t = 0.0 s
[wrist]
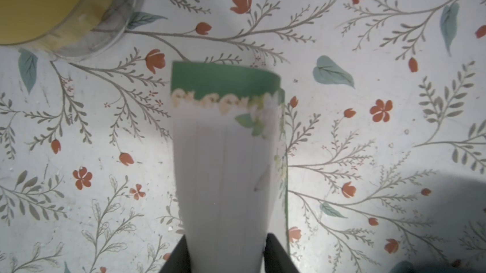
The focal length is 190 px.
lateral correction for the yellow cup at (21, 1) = left
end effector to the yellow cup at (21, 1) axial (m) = 0.033
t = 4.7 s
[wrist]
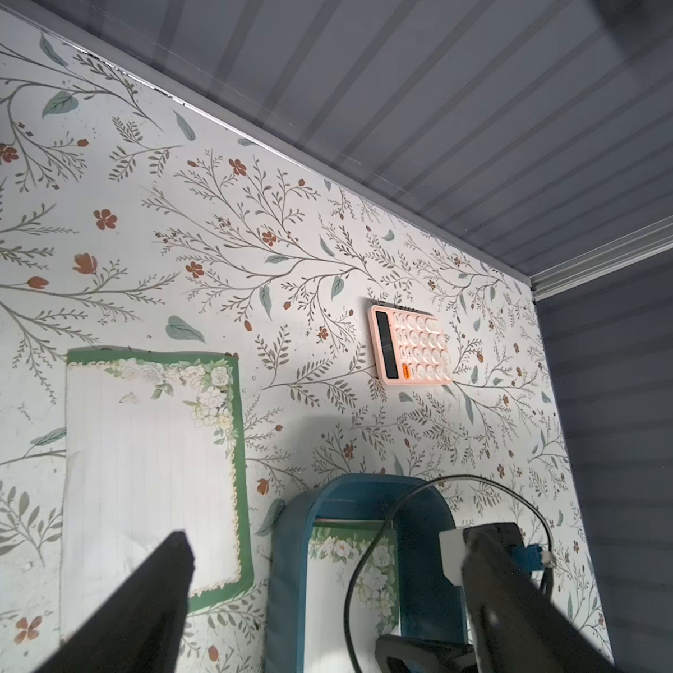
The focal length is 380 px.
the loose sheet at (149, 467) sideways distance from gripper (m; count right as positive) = -0.122
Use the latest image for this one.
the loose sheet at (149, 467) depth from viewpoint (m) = 0.261
